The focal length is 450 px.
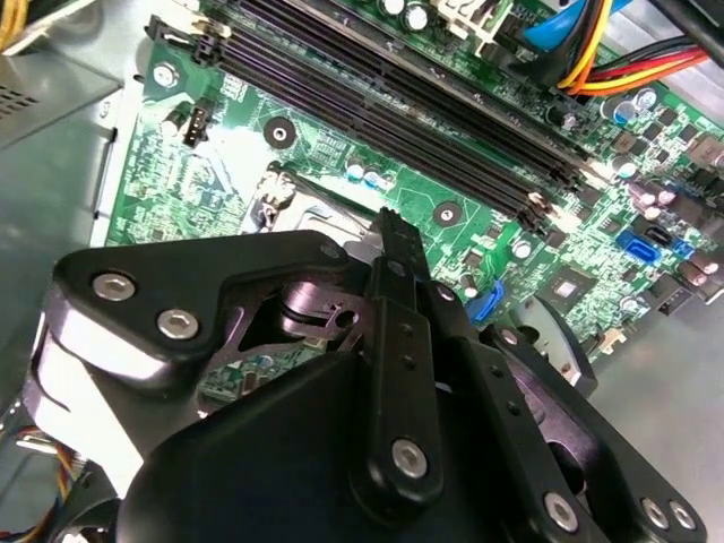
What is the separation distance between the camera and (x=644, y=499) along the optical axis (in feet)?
0.276

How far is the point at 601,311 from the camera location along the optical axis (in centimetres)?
21.9

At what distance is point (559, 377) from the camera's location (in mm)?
116

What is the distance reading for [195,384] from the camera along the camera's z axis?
2.89 inches

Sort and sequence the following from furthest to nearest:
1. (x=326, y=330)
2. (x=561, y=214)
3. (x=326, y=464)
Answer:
(x=561, y=214) → (x=326, y=330) → (x=326, y=464)

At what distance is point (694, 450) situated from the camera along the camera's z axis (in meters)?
0.200

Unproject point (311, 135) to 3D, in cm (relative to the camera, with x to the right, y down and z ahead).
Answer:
(-1.9, -5.0, 17.0)

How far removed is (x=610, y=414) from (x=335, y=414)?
223mm

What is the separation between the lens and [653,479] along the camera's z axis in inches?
3.61

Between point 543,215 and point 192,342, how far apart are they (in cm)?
14.6

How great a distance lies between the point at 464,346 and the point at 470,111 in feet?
0.313

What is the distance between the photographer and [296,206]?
18.2cm

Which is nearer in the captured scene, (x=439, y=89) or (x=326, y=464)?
(x=326, y=464)

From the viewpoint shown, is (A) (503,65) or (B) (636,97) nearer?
(A) (503,65)

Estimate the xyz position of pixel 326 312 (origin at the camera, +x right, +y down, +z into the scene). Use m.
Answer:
(-0.009, 0.012, 0.118)

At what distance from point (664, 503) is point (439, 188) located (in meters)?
0.128

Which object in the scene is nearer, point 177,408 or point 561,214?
point 177,408

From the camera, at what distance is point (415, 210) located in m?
0.188

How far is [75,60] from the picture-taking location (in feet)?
0.527

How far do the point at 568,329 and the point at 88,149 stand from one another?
193mm

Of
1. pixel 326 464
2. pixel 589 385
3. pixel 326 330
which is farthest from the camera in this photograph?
pixel 589 385

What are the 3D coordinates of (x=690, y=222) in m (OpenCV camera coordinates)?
(0.127, -0.018, 0.171)
